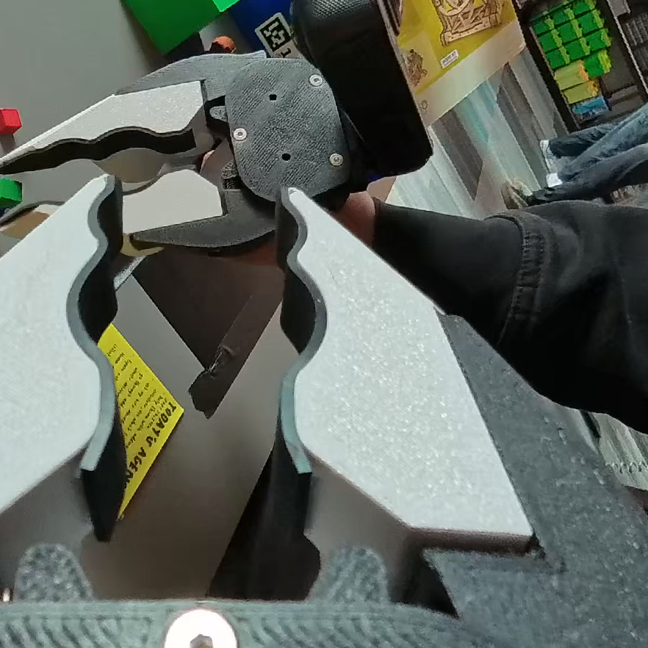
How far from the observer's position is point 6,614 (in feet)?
0.17

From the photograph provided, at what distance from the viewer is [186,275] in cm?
38.0

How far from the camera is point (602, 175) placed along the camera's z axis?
3.51 metres

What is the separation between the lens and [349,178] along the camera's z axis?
246 millimetres

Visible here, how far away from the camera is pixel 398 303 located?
10.0cm

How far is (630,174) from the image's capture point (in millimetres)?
3425

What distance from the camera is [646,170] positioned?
337.4 cm
